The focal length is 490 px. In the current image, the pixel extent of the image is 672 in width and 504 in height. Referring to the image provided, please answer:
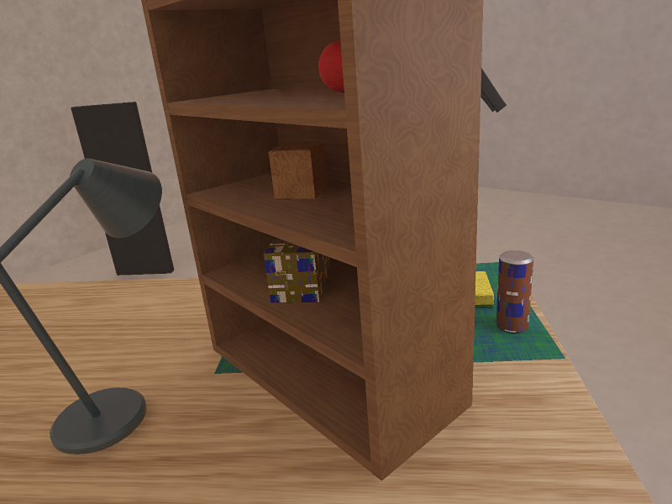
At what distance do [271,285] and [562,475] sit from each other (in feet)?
1.370

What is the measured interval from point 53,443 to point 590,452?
2.243ft

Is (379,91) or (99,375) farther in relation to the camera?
(99,375)

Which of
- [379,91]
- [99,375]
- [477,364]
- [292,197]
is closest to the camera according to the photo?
[379,91]

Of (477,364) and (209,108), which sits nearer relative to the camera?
(209,108)

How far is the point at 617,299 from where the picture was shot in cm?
242.6

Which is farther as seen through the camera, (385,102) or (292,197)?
(292,197)

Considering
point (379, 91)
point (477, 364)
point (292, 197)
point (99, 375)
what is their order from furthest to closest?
point (99, 375)
point (477, 364)
point (292, 197)
point (379, 91)

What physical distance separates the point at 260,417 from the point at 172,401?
5.85 inches

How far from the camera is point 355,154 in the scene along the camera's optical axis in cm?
43.2

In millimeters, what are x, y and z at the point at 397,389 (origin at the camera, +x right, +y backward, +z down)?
(69, -548, 153)

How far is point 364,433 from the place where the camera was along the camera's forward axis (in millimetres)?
620

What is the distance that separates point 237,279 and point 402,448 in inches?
13.83

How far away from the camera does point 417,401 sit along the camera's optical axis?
58.1 centimetres

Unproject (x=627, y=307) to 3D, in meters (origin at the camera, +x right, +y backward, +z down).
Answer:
(1.390, -2.346, 0.267)

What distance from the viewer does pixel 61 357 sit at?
631 mm

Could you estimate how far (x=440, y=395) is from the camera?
0.613m

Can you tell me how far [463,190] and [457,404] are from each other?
0.950 feet

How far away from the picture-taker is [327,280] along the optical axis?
0.735m

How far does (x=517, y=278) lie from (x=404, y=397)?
334mm

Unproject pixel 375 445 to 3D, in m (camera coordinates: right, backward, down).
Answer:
(0.044, -0.557, 0.219)

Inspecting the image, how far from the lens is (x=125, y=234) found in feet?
2.264

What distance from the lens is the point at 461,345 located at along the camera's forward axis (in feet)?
2.029
